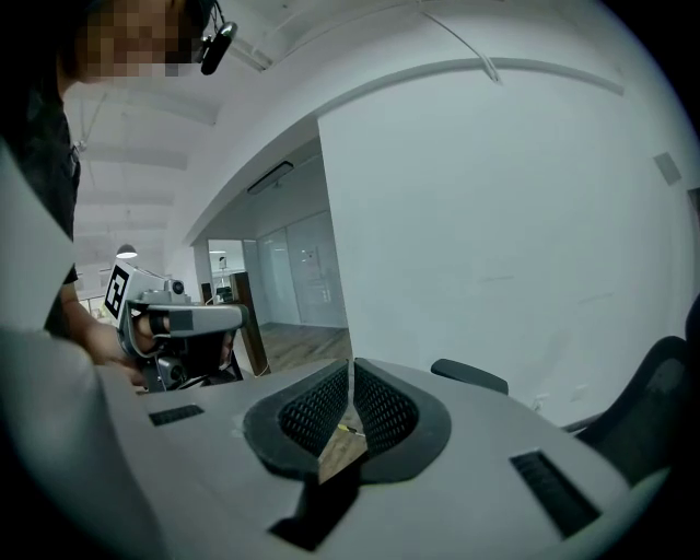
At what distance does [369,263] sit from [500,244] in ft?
1.816

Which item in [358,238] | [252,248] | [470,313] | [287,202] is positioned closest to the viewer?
[470,313]

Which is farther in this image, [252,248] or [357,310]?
[252,248]

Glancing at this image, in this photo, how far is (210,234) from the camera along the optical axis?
3.042 metres

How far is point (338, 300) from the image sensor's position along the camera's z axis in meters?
3.210

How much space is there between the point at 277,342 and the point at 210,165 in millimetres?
2936

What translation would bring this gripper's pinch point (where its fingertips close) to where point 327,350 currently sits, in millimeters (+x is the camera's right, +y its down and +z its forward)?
(-288, 1034, 2282)

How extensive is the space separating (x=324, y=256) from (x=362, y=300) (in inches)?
99.50

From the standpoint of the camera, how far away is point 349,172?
2.388 ft

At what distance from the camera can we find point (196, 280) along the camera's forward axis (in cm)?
281.8

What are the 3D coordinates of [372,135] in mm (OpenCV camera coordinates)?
(121, -688, 639)

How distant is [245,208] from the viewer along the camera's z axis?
3.286 metres

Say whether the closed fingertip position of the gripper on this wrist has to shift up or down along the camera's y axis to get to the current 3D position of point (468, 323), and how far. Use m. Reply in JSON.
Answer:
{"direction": "down", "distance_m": 0.130}

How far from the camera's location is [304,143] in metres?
0.974

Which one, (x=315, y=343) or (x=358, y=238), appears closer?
(x=358, y=238)

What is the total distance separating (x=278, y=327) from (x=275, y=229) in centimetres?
235.6

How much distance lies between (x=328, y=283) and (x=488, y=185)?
2966mm

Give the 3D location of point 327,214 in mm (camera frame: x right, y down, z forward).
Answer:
(-373, -1230, 3039)

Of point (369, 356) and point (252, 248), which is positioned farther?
point (252, 248)

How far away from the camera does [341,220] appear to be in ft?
2.582

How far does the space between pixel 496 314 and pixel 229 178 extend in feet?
6.879

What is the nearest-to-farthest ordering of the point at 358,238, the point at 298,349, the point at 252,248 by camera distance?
the point at 358,238, the point at 298,349, the point at 252,248

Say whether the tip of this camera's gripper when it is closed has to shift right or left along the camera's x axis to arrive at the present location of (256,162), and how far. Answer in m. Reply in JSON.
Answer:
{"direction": "left", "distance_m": 0.714}

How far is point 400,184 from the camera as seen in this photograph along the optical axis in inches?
24.86

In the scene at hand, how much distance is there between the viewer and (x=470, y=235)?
1.775ft

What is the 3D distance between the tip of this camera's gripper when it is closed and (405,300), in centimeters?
65.2

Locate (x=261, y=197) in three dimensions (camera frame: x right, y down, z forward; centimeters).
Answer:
(-178.5, -171.6, 305.0)
